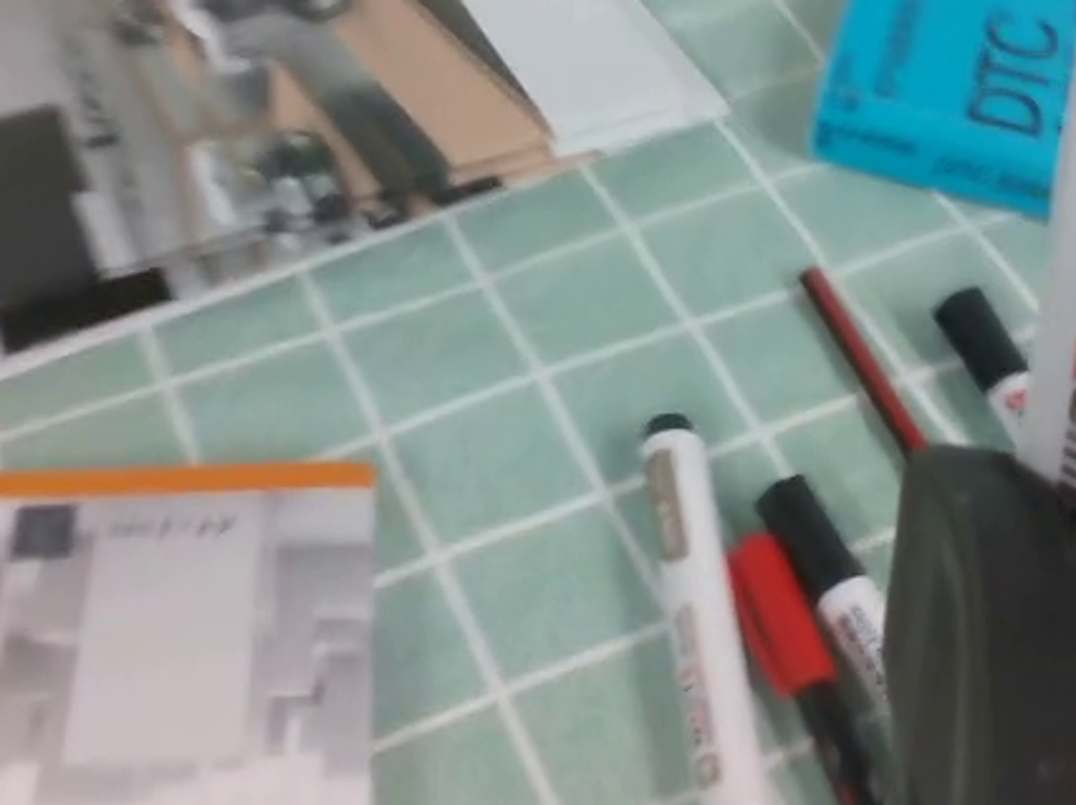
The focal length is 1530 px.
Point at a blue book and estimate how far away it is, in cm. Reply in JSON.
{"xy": [950, 64], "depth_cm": 46.1}
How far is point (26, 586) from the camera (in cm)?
36.7
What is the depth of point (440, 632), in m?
0.38
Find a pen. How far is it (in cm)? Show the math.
Location: (716, 695)
Endpoints: (670, 632), (737, 619)
Apparent size = sqrt((737 - 670)**2 + (632 - 619)**2) = 68 px
True size ~ 1.6 cm
Distance = focal length * true size / apparent size = 1530 * 1.6 / 68 = 36.0 cm
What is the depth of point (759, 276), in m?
0.44
